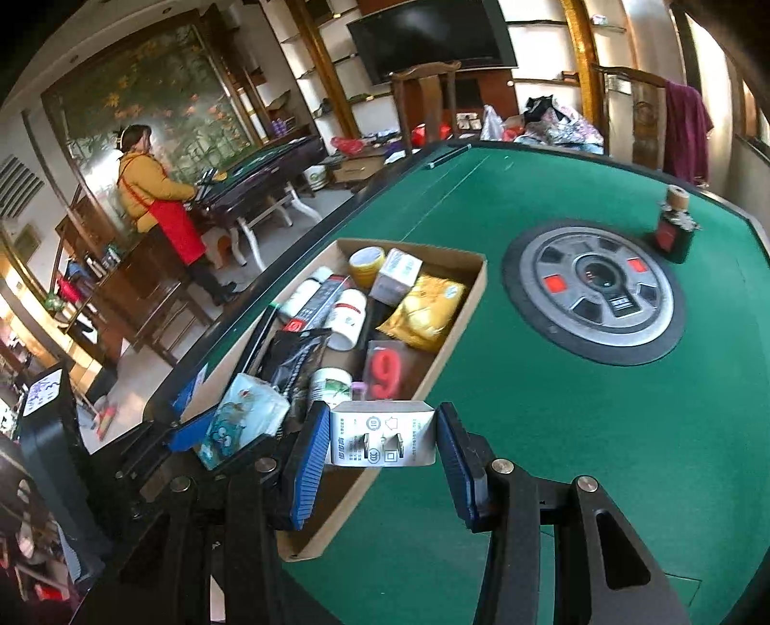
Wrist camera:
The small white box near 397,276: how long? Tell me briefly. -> Estimated 5.6 cm.
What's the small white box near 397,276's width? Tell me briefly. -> 3.4 cm wide.
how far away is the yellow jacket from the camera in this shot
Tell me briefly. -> Depth: 110.8 cm.
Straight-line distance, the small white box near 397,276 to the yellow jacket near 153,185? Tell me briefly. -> Close to 167.7 cm.
